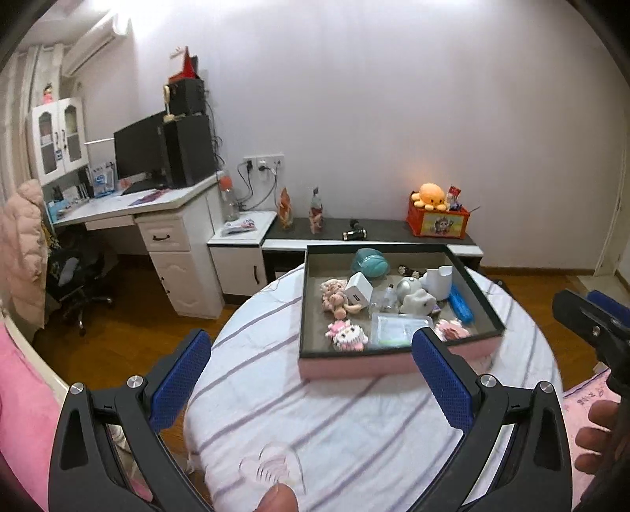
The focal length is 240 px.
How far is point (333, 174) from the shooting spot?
52.23 inches

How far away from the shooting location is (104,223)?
100.3cm

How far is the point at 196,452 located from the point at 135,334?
1403mm

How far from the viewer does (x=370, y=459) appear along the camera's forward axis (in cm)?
18.3

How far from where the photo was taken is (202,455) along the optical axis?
0.615 feet

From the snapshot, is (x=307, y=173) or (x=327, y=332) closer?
(x=327, y=332)

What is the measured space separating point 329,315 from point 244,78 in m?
1.37

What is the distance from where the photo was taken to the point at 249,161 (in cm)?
132.4

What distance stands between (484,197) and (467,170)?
240 millimetres

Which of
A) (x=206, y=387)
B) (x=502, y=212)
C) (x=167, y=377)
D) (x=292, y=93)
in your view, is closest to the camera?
(x=167, y=377)

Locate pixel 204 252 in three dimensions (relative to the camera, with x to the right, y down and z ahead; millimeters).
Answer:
(-549, -35, 1187)

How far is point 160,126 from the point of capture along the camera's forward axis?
0.91m

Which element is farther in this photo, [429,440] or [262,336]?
[262,336]

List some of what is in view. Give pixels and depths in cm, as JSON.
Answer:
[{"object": "white cup-shaped holder", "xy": [439, 282], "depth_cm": 35.4}, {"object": "blue stick", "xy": [460, 308], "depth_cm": 33.7}, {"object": "teal brush", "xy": [370, 263], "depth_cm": 41.1}, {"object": "striped white cloth", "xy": [354, 425], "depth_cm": 22.0}, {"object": "low dark cabinet", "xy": [374, 232], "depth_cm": 127.6}, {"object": "white charger cube", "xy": [359, 292], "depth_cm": 35.4}]

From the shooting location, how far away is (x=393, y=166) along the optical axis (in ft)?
4.12

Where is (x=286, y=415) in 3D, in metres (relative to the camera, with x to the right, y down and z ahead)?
(-0.026, 0.178, 0.236)

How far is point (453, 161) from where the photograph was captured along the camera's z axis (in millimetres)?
1176

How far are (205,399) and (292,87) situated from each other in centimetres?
138.8
